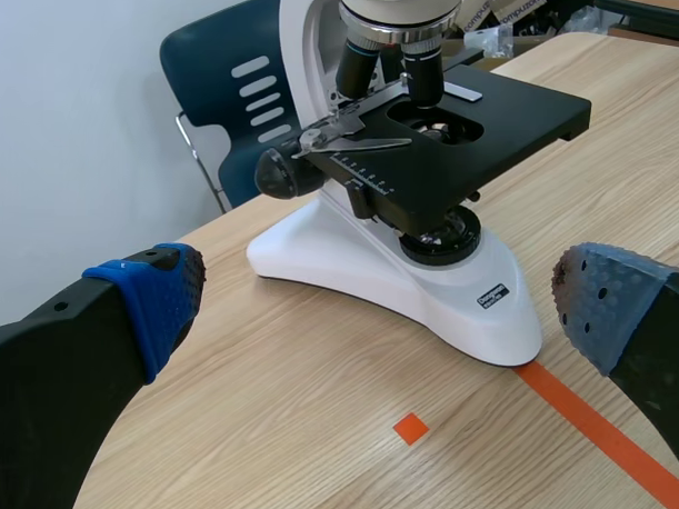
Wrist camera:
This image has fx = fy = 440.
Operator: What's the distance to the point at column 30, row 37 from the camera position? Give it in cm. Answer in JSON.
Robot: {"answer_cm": 98.0}
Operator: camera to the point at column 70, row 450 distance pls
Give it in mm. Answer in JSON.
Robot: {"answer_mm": 71}
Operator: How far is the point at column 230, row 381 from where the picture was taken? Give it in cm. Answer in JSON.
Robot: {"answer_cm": 39.2}
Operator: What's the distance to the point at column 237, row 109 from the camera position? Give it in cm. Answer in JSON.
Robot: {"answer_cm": 127.4}
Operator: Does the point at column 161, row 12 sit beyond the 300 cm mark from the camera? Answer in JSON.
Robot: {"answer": false}
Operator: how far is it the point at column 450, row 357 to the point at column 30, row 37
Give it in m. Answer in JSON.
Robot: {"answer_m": 1.147}
